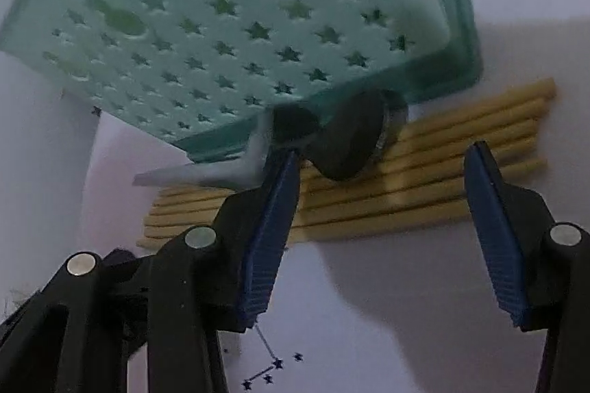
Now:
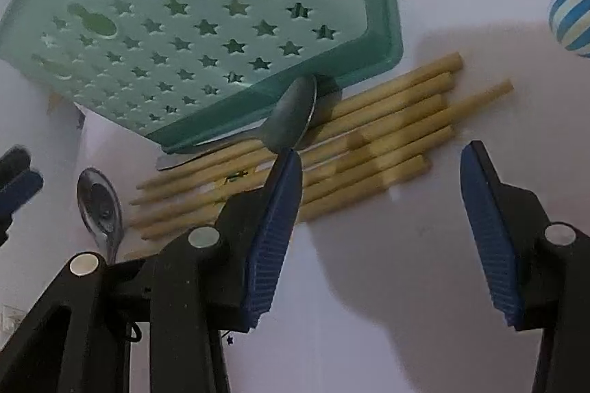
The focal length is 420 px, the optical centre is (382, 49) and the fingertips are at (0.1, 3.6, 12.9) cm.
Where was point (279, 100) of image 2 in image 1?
[335, 116]
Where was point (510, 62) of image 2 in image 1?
out of view
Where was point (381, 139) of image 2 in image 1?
[453, 162]
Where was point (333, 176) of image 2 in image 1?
[394, 196]
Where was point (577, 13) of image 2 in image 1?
out of view
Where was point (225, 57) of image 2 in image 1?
[275, 65]
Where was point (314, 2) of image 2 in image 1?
[394, 8]
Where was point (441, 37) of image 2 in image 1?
[527, 56]
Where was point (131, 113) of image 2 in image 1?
[157, 119]
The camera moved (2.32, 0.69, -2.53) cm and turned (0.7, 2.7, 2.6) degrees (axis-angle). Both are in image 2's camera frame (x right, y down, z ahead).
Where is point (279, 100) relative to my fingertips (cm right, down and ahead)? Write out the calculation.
Same point in image 1: (335, 116)
Lens distortion: small
Corrected for the turn = (335, 116) rotated by (-0.7, -2.7, -2.6) degrees = (318, 124)
Shift in x = 318 - 279 = 39 px
Pixels from centre = 318 - 382 = -64 px
Depth = (focal length * move right - pixels from centre * move ahead) / shift = (420 * 2.32 - (-64) * (-2.53)) / 39 = (974.4 - 161.92) / 39 = 812.48 / 39 = 20.8 cm
Right of the camera = (x - centre x) * depth / focal length = (279 - 382) * 20.8 / 420 = -5.1 cm
Down from the camera = (y - centre y) * depth / focal length = (100 - 49) * 20.8 / 420 = 2.5 cm
From the fingertips = (right, down, depth) - fingertips = (-5.1, 2.5, 20.8) - (0.1, 3.6, 12.9) = (-5.2, -1.1, 7.9) cm
Between the fingers? no
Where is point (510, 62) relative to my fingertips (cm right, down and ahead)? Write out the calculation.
Same point in image 1: out of view, so can't triangulate
Depth: about 16.1 cm
Right of the camera: about 5.1 cm
Down from the camera: about 0.5 cm
From the fingertips = (right, down, depth) - fingertips = (5.1, 0.5, 16.1) - (0.1, 3.6, 12.9) = (5.0, -3.1, 3.2) cm
Between the fingers? no
